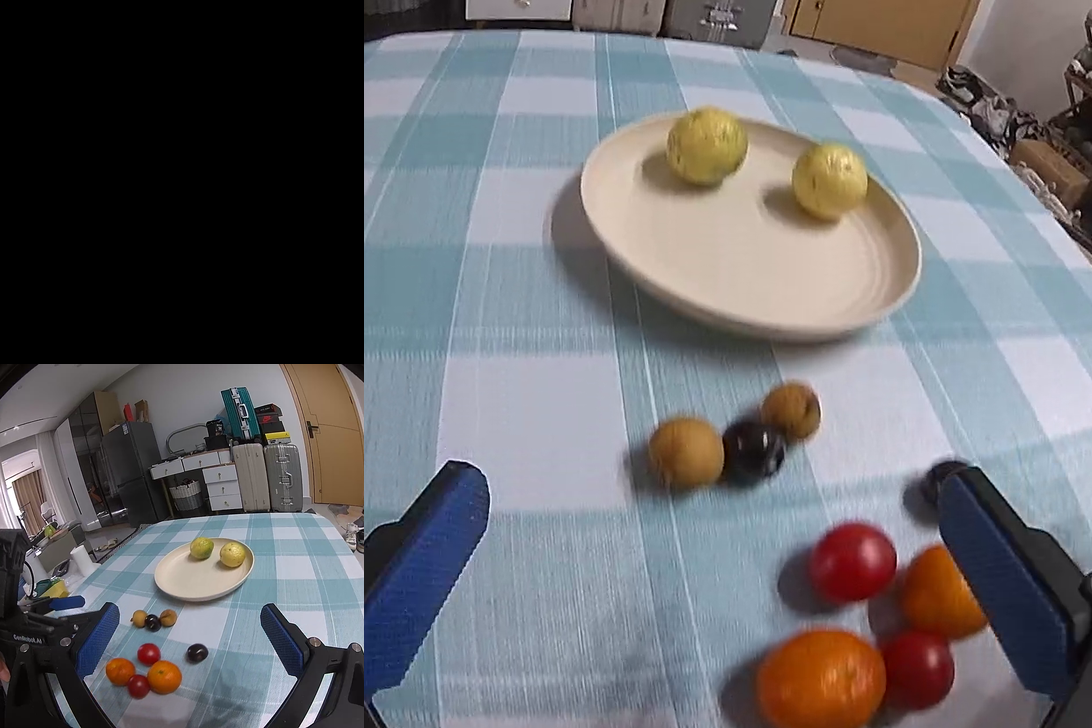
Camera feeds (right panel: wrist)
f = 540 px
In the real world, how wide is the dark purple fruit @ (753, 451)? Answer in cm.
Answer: 2.5
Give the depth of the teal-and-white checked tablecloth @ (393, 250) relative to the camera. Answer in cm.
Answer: 25.8
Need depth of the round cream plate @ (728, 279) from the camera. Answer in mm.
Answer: 293
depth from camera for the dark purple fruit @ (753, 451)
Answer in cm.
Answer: 20.4
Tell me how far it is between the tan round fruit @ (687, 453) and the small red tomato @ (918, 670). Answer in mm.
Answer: 117
